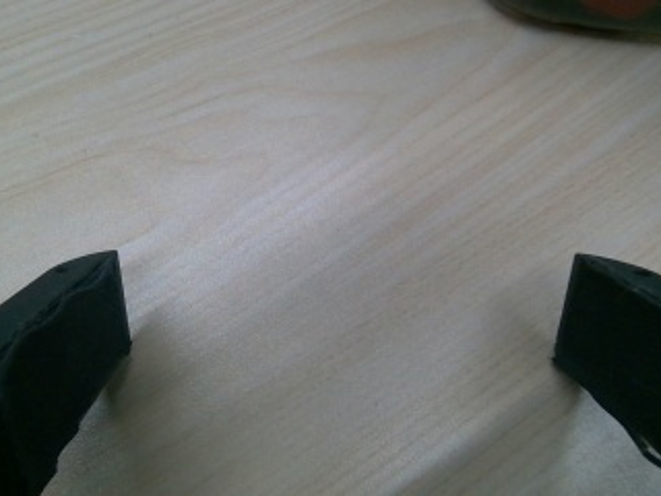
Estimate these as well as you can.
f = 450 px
Say which is more distant from the camera: pixel column 432, row 342 or pixel column 577, row 182.
A. pixel column 432, row 342 B. pixel column 577, row 182
Answer: B. pixel column 577, row 182
Say which is more distant from the camera: pixel column 333, row 292 or pixel column 255, row 94.
A. pixel column 333, row 292 B. pixel column 255, row 94
Answer: B. pixel column 255, row 94
Say which is more distant from the camera: pixel column 294, row 228 or pixel column 236, row 40.
A. pixel column 236, row 40 B. pixel column 294, row 228
Answer: A. pixel column 236, row 40
Distance from pixel column 294, row 228 to pixel column 236, row 40?
A. 0.211m B. 0.121m C. 0.069m
Answer: C. 0.069m
How far into the scene is pixel column 500, row 133, counting from the camera?
A. 0.224m B. 0.126m
Answer: B. 0.126m
Say how far pixel column 432, row 342 is from pixel column 577, row 182.
A. 0.060m B. 0.042m
Answer: A. 0.060m
